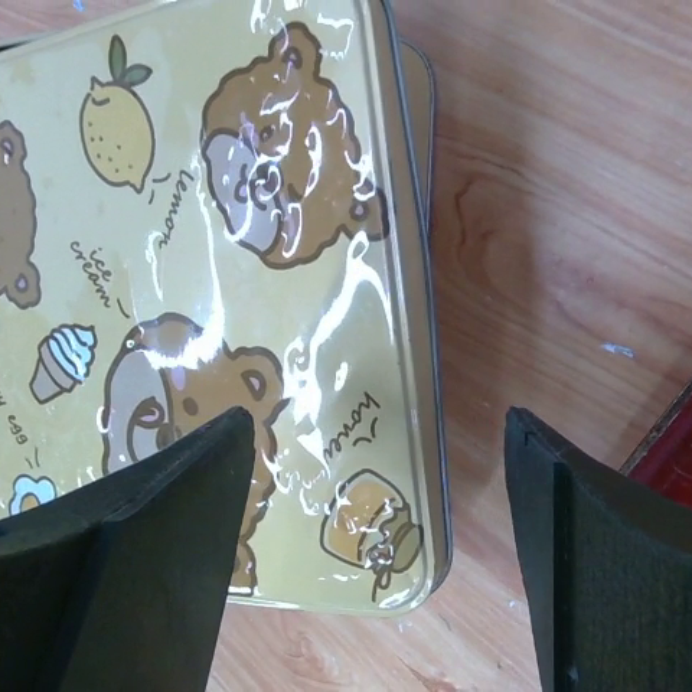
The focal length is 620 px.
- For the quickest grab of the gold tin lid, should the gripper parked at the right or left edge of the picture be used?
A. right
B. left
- B
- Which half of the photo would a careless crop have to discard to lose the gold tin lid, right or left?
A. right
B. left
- B
